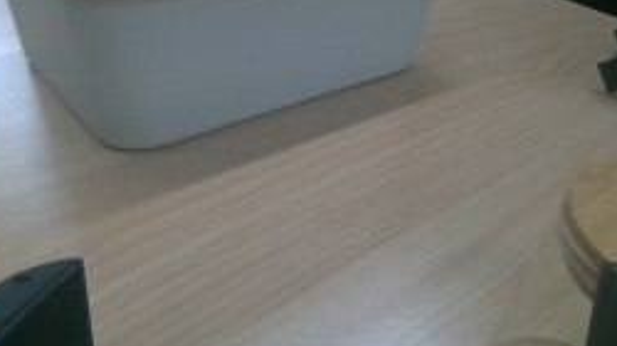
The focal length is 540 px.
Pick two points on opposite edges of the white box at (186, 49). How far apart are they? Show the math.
Actual size ≈ 24.8 cm
Edges: (25, 49), (413, 49)
Apparent size = 413 - 25 = 388 px
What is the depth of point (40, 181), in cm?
26.2
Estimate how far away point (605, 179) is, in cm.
14.8
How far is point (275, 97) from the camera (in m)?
0.316
